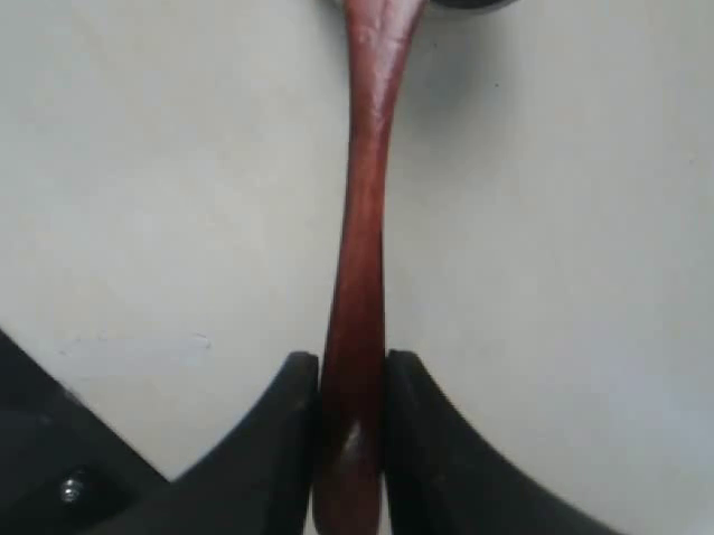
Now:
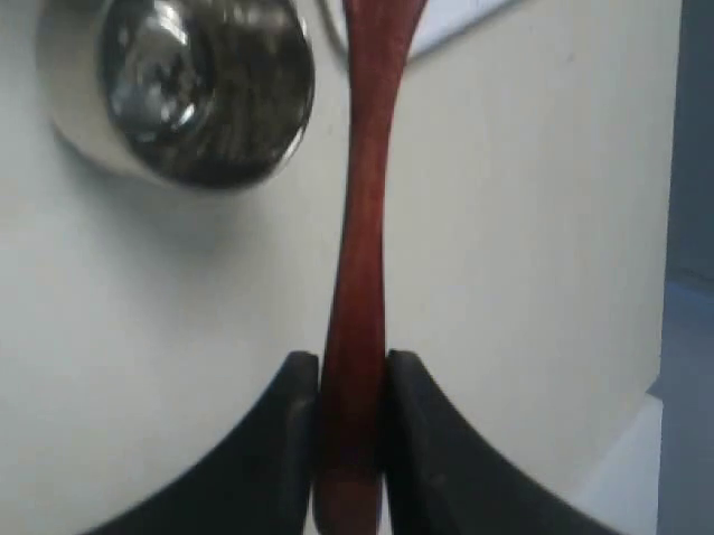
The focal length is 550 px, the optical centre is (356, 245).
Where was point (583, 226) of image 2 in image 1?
out of view
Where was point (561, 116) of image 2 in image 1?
out of view
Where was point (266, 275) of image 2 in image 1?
[509, 130]
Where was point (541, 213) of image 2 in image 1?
out of view
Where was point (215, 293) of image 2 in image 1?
[457, 149]
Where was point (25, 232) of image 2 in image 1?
[291, 89]
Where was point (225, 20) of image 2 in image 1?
out of view
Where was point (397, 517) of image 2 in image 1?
on the gripper
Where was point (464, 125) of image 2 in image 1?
out of view
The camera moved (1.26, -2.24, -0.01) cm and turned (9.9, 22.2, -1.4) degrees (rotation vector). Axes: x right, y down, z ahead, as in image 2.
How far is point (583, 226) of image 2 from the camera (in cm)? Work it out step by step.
In image 1: out of view, so can't triangulate
Depth ≈ 47.8 cm
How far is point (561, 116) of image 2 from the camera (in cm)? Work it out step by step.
In image 1: out of view, so can't triangulate
Depth ≈ 41.6 cm
